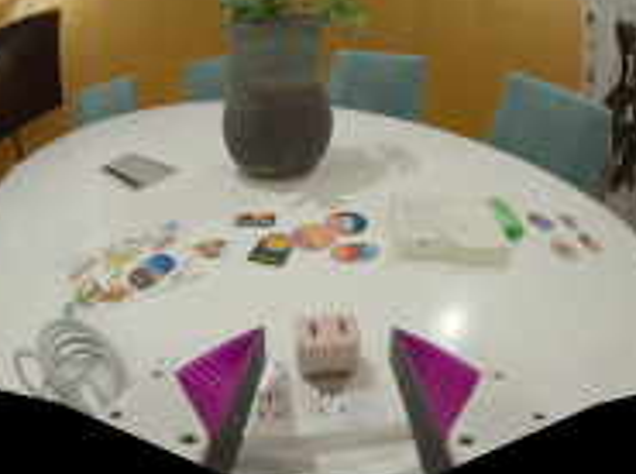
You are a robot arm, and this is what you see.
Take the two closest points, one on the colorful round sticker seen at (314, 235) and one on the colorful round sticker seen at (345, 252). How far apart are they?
13 mm

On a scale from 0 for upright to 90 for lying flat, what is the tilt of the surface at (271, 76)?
4°

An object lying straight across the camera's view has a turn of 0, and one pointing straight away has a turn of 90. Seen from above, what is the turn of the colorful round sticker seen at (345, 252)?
2°

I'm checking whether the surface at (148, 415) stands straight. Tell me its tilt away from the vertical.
59°

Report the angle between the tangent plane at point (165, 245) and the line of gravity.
89°

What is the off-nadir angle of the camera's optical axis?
54°

